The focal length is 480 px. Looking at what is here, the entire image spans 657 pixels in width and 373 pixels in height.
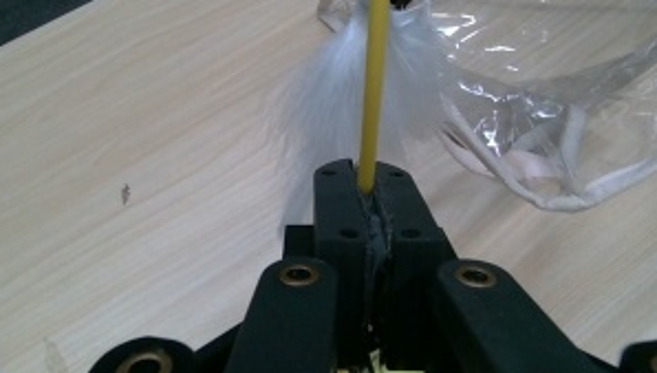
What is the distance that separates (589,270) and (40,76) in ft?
1.44

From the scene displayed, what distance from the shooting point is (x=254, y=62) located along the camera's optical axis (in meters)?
0.39

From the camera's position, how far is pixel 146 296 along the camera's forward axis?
0.30 m

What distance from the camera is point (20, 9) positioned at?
4.706 ft

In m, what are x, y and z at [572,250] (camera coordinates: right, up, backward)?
(0.147, -0.039, -0.292)

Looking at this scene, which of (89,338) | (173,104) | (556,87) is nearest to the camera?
(89,338)

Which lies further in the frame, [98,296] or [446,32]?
[446,32]

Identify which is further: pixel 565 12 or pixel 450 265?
pixel 565 12

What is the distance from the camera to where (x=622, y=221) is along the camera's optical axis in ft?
0.98

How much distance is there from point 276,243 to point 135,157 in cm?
13.0

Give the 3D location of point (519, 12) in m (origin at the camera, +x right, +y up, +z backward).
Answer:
(0.155, 0.142, -0.389)

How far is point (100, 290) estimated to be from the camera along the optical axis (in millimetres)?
300

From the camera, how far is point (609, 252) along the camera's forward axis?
289 millimetres

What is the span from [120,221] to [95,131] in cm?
8.6

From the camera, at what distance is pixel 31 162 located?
0.35 metres

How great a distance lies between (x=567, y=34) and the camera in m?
0.38

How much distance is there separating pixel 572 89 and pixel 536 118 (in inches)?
1.73
